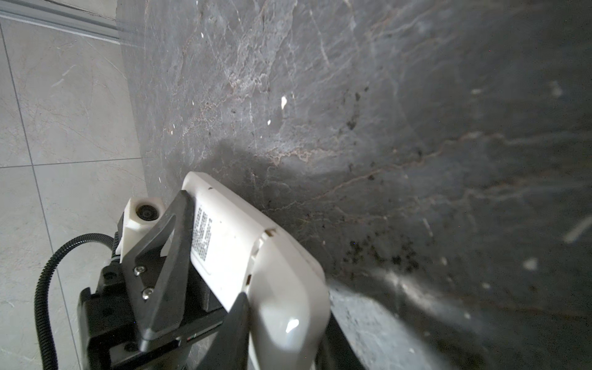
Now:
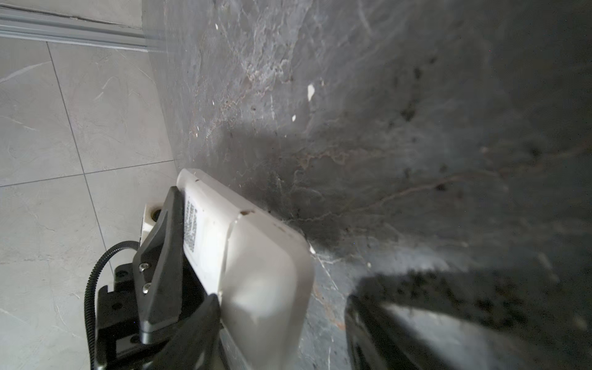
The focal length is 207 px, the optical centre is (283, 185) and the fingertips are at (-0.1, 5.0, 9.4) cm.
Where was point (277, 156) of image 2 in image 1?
[252, 154]
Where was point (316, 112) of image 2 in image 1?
[287, 118]
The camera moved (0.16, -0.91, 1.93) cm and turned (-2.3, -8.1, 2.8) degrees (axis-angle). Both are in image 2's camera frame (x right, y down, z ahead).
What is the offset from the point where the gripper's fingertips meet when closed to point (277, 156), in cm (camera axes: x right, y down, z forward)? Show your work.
In image 1: (252, 154)
Lens distortion: small
Without the rotation = (252, 154) rotated by (2.3, 8.1, -2.8) degrees = (280, 147)
Parallax in y = 147 - 156 = -9 px, too small to triangulate
Estimated depth ≈ 12.8 cm
Right of the camera = (x - centre x) × depth / focal length = (277 - 283) × 12.8 / 207 = -0.4 cm
Down from the camera = (y - centre y) × depth / focal length = (156 - 185) × 12.8 / 207 = -1.8 cm
From the fingertips = (right, down, depth) - fingertips = (-0.4, -1.8, 12.8) - (-0.1, 5.0, 9.4) = (-0.3, -6.8, 3.4) cm
Between the fingers? no
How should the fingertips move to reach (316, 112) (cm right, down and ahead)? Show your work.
In image 1: (287, 118)
Lens distortion: small
Without the rotation = (287, 118) rotated by (2.3, 8.1, -2.8) degrees = (313, 107)
Parallax in y = 107 - 112 = -5 px, too small to triangulate
Estimated depth ≈ 9.5 cm
Right of the camera ≈ 1.5 cm
Down from the camera ≈ -3.1 cm
From the fingertips = (right, down, depth) - fingertips = (1.5, -3.1, 9.5) - (-0.1, 5.0, 9.4) = (1.6, -8.1, 0.1) cm
Between the fingers? no
